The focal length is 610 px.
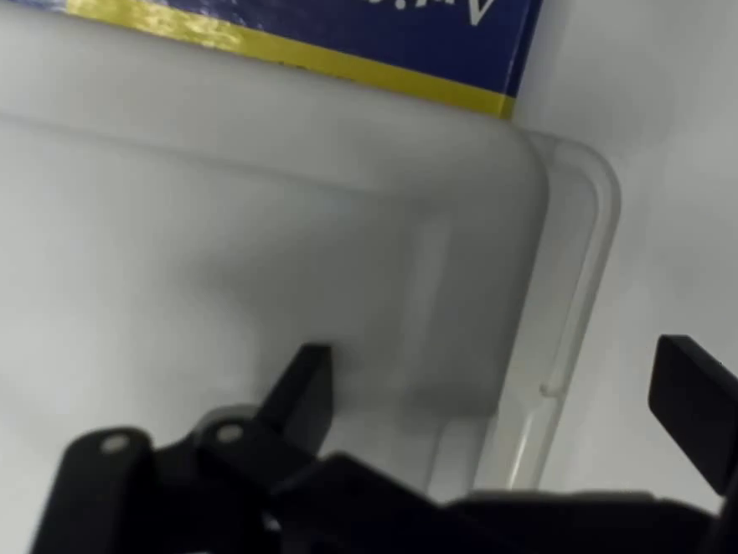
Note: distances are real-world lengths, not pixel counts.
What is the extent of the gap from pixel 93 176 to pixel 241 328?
0.048 meters

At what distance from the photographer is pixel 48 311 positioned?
144 millimetres

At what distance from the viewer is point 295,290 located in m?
0.145

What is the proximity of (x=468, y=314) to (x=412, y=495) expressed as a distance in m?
0.067

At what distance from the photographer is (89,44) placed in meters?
0.132

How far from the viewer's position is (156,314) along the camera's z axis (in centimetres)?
14.5

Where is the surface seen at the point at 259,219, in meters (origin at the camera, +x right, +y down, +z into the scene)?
(-0.025, -0.013, 0.141)

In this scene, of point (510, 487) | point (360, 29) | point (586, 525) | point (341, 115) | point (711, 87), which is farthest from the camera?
point (510, 487)

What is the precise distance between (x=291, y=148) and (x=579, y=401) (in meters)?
0.221

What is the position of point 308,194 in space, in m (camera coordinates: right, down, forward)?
(-0.014, -0.019, 0.140)

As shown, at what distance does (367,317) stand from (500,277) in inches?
1.31

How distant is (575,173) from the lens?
0.883 ft

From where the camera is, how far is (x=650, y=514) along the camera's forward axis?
0.092 meters

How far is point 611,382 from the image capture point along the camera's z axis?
299 millimetres

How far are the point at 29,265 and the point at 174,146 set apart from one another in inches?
1.73

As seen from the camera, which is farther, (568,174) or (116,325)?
(568,174)

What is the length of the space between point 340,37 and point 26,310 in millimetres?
127

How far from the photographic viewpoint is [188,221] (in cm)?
14.1

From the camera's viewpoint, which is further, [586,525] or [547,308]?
[547,308]

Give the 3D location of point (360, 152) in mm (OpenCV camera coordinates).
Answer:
(-2, -28, 139)

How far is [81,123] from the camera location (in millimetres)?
135

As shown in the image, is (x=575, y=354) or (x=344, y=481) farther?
(x=575, y=354)

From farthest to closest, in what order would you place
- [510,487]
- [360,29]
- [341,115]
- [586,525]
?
[510,487], [360,29], [341,115], [586,525]
